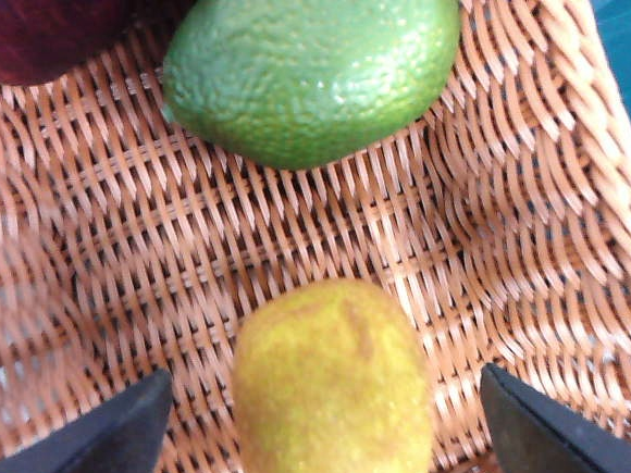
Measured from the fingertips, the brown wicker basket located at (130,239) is 9 cm away.
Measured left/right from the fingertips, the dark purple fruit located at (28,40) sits 8 cm left.
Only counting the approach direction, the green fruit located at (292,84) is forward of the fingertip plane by 2 cm.
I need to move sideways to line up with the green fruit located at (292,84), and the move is 1 cm left.
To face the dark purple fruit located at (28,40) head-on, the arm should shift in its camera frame up.
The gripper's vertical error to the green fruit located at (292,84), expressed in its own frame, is 7 cm up.
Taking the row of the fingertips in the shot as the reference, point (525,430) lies below it.
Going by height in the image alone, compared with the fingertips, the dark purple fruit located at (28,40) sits higher.
